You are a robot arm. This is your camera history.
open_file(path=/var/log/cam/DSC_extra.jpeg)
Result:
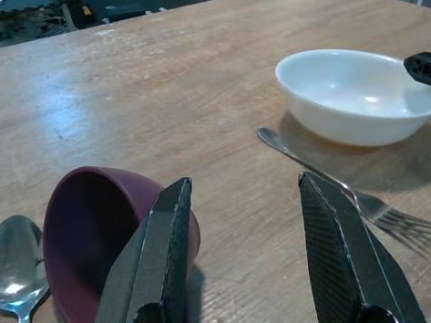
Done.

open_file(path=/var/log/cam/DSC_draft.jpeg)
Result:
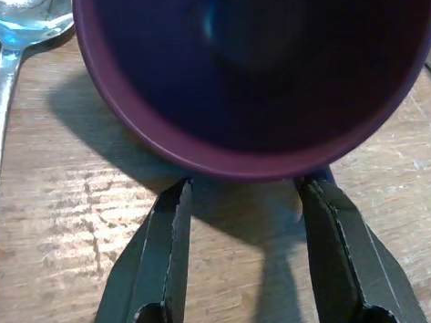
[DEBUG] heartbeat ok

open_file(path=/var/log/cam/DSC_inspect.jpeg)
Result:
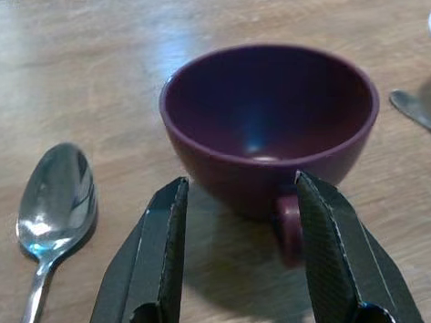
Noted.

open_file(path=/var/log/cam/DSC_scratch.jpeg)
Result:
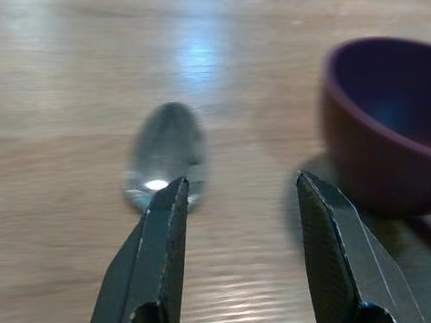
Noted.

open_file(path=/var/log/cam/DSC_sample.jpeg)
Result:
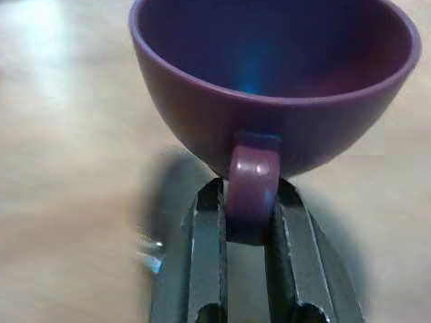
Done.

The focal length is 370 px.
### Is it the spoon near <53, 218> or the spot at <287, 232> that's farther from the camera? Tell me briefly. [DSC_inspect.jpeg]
The more distant is the spoon near <53, 218>.

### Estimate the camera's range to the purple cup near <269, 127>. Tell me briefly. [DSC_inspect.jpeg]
I'd estimate 0.212 metres.

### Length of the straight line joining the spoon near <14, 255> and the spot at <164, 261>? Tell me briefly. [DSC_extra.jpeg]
That's roughly 0.214 metres.

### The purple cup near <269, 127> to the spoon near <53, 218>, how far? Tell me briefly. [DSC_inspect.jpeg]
Best guess: 0.125 metres.

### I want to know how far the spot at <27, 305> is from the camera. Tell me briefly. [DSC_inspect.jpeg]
About 0.167 metres from the camera.

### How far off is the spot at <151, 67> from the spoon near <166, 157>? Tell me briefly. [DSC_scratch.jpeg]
The distance is about 0.112 metres.

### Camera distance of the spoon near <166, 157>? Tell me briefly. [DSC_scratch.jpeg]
Maybe 0.185 metres.

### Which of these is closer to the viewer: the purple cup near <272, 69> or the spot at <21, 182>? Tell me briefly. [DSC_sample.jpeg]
Pretty sure it's the purple cup near <272, 69>.

